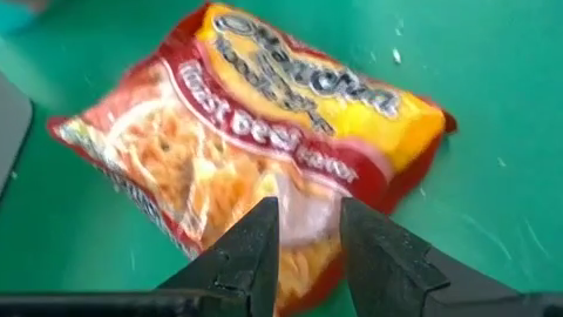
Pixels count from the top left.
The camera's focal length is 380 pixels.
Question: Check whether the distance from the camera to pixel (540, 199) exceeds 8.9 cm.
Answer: Yes

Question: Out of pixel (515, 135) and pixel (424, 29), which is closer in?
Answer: Closer: pixel (515, 135)

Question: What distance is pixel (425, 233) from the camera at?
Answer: 15.1 cm.

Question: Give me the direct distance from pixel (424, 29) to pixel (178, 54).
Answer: Approximately 12.4 cm.

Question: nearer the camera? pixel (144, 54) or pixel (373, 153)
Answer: The closer one is pixel (373, 153).

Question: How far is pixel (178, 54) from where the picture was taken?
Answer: Approximately 15.9 cm.

